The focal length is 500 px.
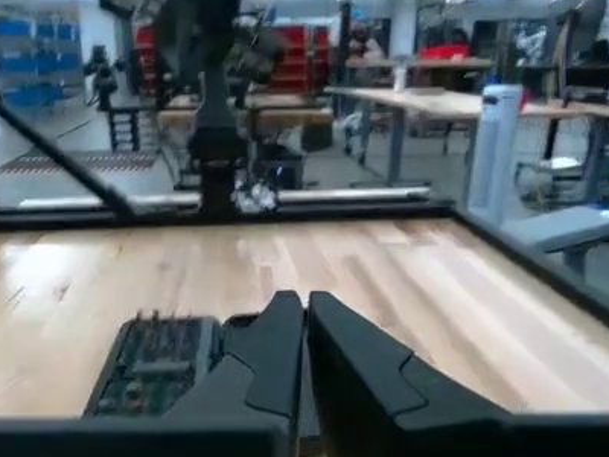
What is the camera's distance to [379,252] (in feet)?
2.09

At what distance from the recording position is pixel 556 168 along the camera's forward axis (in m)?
3.13

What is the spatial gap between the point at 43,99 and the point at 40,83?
124mm

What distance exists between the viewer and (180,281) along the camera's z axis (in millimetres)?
539

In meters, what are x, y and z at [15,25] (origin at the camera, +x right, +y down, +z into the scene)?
(-2.068, -1.461, 3.360)

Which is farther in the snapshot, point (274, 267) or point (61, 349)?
point (274, 267)

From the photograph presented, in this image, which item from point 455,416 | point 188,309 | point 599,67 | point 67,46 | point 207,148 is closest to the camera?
point 455,416

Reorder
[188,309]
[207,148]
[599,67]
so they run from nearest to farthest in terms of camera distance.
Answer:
[188,309] → [207,148] → [599,67]

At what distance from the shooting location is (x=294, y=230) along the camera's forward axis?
716 millimetres

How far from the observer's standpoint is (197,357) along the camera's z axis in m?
0.36

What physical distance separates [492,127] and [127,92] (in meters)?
2.31

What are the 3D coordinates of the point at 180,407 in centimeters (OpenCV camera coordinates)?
(-1.5, 2.2, 5.9)

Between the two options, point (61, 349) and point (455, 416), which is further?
point (61, 349)

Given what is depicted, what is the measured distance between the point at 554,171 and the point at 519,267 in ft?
9.41

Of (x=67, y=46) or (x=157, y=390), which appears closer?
(x=157, y=390)

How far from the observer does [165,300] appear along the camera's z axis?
1.617 feet

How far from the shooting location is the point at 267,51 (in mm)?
502

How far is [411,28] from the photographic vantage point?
3665 mm

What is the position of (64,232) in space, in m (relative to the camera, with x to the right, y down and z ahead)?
(-0.356, 0.005, 0.701)

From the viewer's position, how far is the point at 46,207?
29.39 inches

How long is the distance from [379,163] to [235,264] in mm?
3125

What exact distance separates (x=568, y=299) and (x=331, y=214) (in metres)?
0.34

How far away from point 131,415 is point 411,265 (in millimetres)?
382
